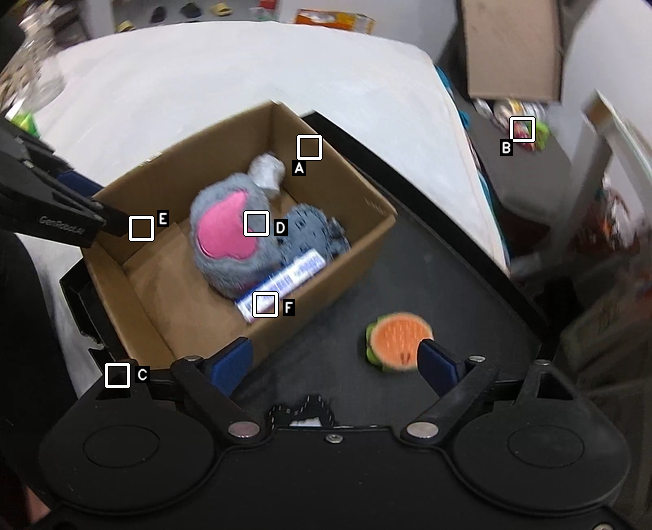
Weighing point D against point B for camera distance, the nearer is point D.
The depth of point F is 21.5 cm.
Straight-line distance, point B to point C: 79.2 cm.
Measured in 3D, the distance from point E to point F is 14.5 cm.
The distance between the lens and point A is 24.5 cm.
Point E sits 23.8 cm from the camera.
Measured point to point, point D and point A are 8.3 cm apart.
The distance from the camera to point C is 7.2 cm.
